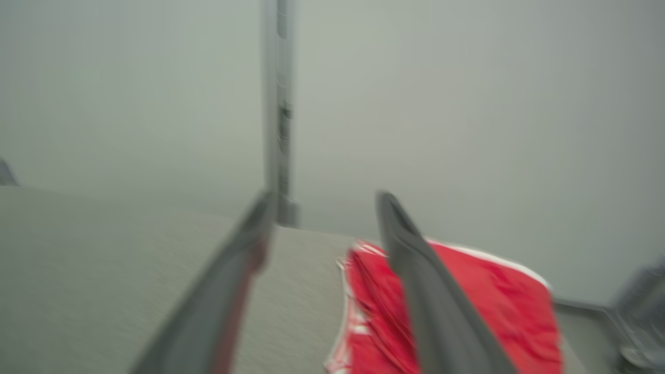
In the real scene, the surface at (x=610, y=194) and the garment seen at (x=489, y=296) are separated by 585 millimeters, point to point.
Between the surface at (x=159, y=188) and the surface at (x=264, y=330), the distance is 658 millimeters.
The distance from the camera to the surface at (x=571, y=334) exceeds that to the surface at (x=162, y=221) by 258 millimeters.
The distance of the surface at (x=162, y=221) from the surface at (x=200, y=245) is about 97 millimeters.
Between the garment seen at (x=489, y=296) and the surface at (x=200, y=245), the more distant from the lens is the surface at (x=200, y=245).
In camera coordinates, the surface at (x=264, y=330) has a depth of 248 millimeters.
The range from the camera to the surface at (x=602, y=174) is 542 millimeters.
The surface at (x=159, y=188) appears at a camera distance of 730 millimeters.
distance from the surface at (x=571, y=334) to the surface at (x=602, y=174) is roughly 445 millimeters
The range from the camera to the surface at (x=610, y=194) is 557 millimeters.
